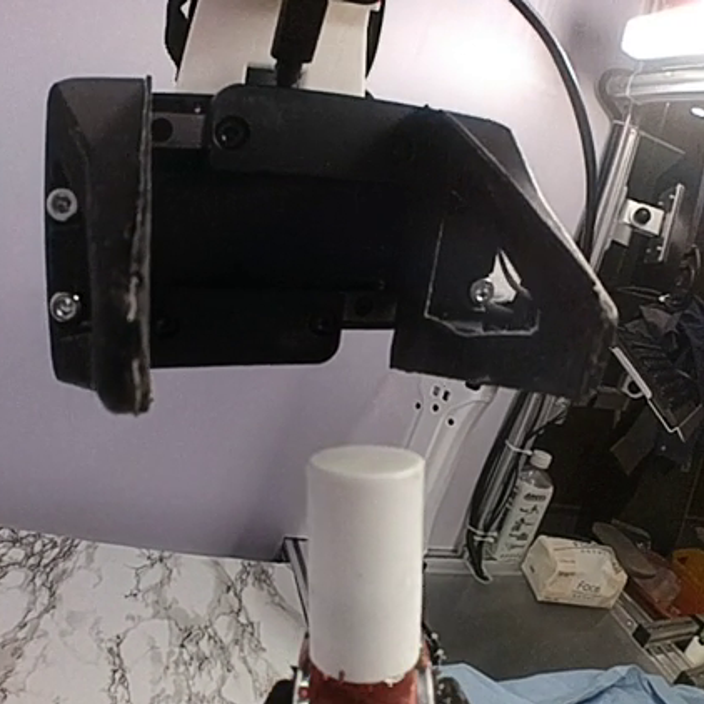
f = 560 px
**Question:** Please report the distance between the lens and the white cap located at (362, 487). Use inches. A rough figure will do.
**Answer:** 3 in

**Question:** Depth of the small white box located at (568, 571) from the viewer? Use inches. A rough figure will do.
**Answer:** 30 in

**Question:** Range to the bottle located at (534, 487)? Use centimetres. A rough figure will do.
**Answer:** 84 cm

